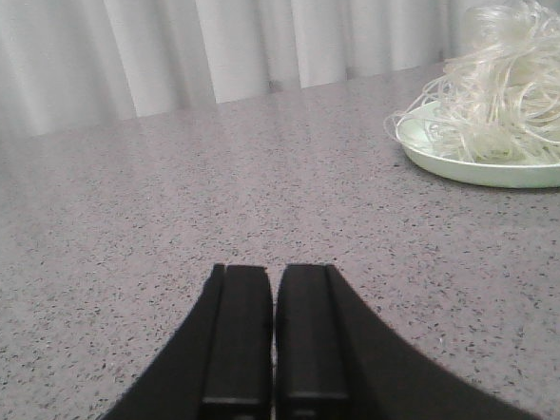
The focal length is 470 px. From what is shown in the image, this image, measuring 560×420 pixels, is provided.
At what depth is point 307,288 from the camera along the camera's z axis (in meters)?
0.106

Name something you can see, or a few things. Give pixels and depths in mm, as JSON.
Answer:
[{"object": "plate", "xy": [484, 171], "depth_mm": 307}]

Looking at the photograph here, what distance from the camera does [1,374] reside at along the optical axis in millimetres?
235

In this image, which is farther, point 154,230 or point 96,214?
point 96,214

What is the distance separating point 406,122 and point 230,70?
1.139ft

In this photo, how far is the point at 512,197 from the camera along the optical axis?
0.990 ft

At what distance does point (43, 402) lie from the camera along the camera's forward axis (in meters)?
0.214

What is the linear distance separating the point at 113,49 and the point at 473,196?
58.6 cm

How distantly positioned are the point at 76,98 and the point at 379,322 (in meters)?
0.732

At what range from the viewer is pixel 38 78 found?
0.680 metres

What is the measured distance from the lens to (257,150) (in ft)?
1.542

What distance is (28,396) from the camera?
0.717 ft

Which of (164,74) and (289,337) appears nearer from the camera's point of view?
(289,337)

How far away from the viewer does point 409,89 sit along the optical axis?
57.2cm

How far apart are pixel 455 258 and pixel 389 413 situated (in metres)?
0.207

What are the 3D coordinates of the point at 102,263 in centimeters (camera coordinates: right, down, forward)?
(-12.1, 3.6, 31.9)

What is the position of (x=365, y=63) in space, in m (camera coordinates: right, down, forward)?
(0.131, -0.225, 0.707)

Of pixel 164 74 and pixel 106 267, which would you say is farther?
pixel 164 74
